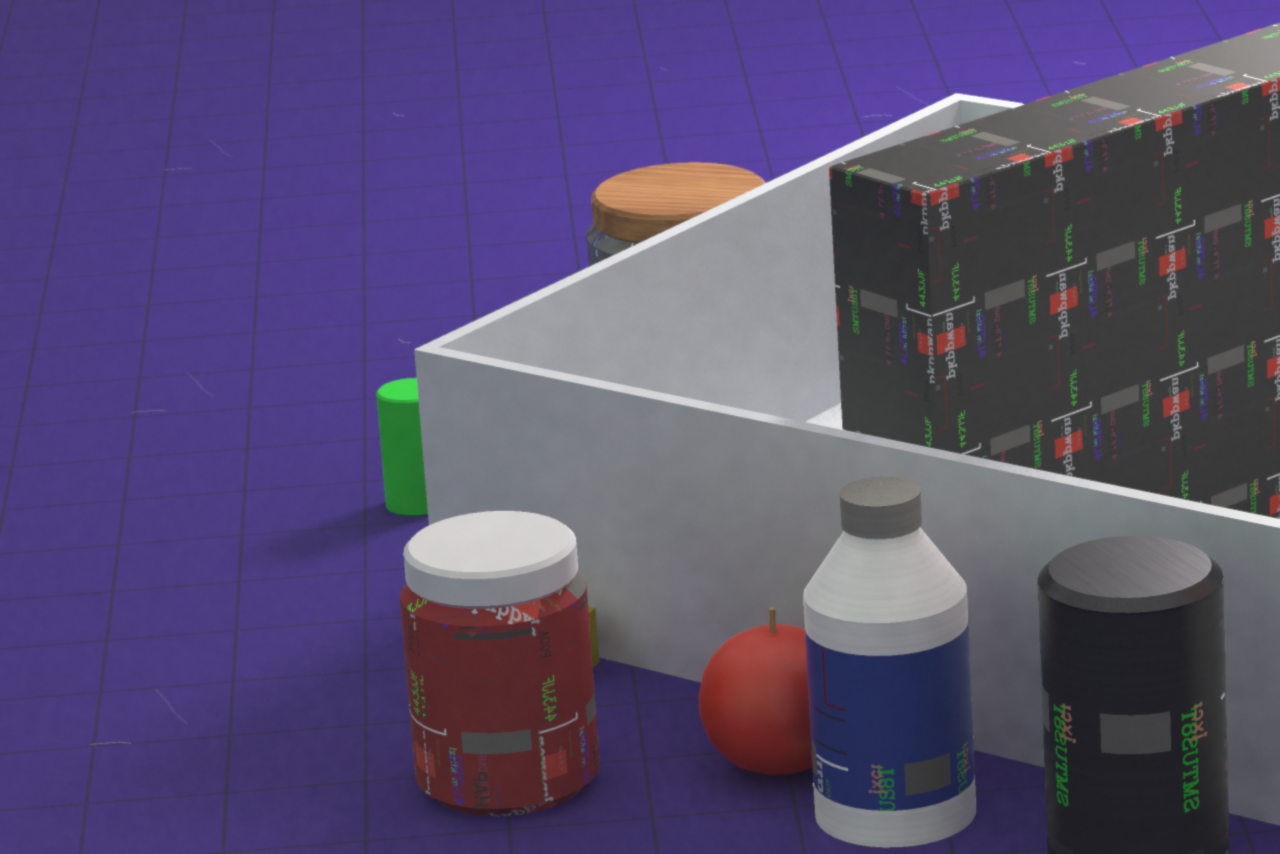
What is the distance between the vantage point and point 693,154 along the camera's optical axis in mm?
2637

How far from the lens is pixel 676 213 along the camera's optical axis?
2229 millimetres

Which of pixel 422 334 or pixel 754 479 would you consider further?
pixel 422 334

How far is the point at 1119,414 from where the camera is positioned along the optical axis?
1.98m

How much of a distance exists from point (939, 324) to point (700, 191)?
1.234 feet

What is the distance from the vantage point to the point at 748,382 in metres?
2.19

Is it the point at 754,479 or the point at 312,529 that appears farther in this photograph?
the point at 312,529

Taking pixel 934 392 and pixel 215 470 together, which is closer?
pixel 934 392

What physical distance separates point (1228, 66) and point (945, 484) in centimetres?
26.4

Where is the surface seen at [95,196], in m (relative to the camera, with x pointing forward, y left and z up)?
(2.634, 0.295, 0.125)

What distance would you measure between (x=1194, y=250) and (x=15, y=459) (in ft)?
1.94

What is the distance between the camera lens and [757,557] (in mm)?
1927

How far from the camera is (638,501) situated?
1957mm

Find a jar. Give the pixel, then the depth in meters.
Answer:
(499, 663), 1.831 meters

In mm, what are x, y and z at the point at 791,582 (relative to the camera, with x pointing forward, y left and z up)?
(1920, -60, -61)

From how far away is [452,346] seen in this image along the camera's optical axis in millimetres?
2015

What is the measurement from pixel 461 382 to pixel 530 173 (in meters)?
0.64

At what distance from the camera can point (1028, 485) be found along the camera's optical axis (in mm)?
1831
